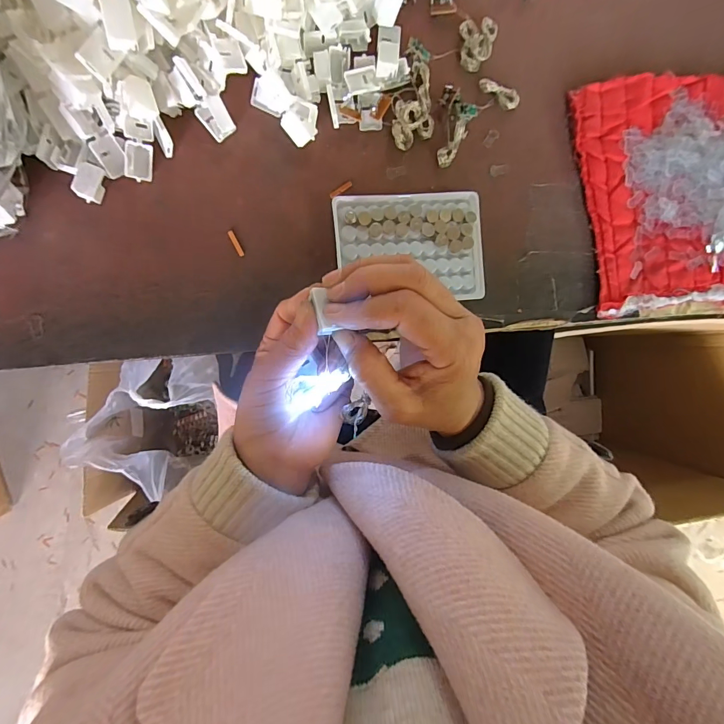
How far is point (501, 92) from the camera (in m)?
0.346
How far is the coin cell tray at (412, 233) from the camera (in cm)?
34.3
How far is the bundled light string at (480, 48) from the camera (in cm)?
34.3
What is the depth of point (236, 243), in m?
0.325
